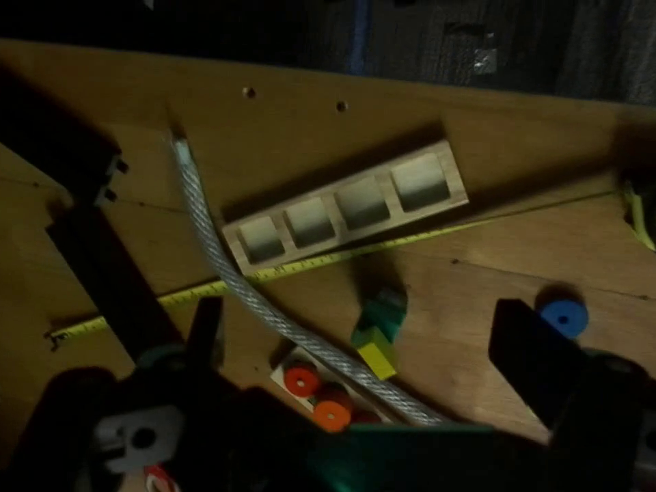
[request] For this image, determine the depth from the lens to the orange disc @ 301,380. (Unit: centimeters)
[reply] roughly 49.3 centimeters
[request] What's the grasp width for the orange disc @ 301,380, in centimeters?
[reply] roughly 3.5 centimeters
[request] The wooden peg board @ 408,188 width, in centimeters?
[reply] roughly 5.4 centimeters
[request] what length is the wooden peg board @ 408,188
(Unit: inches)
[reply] roughly 8.3 inches
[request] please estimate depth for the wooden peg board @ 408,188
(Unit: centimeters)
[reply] roughly 41.9 centimeters
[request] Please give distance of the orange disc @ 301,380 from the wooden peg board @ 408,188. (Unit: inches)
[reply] roughly 8.3 inches
